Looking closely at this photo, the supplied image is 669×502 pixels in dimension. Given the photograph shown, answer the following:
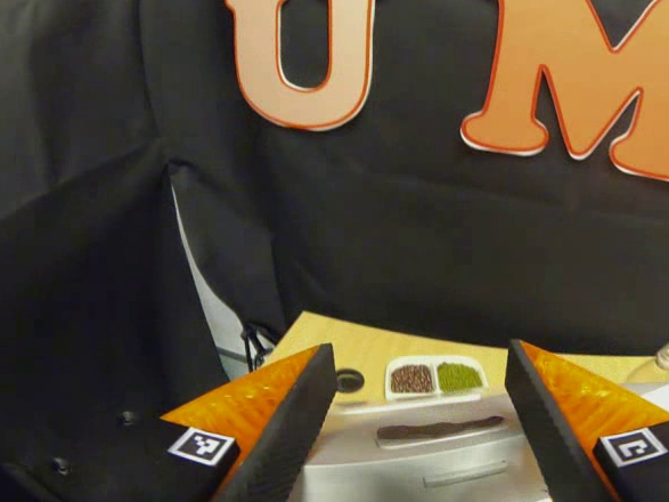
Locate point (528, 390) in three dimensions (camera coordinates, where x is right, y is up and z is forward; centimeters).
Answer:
(6.7, -6.2, 11.3)

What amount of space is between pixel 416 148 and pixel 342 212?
188 millimetres

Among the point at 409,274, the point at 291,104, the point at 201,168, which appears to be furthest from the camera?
the point at 201,168

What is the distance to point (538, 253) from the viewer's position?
48.7 cm

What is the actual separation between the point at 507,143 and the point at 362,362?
457 mm

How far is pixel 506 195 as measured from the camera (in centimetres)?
46.1

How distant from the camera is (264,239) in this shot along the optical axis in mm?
834

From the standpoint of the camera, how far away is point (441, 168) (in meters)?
0.485

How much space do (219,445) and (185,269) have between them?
872 millimetres

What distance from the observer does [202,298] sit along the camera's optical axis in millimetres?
980

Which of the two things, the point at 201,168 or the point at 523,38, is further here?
the point at 201,168

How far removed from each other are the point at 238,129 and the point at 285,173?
0.147 metres

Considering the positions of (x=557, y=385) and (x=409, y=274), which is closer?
(x=557, y=385)

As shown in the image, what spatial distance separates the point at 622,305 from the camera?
459 mm

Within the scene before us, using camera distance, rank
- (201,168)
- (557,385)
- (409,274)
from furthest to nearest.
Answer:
1. (201,168)
2. (409,274)
3. (557,385)

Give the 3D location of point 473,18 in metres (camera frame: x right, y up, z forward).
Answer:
(0.160, 0.330, 0.345)

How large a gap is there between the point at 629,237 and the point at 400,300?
41.8 cm

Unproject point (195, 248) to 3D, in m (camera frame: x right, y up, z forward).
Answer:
(-0.348, -0.002, 0.864)

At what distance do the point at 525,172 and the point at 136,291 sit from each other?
0.794m

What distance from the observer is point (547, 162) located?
40.8 cm

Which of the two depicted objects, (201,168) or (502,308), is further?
(201,168)

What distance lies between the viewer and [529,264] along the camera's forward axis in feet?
1.650

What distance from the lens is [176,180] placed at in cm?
76.3
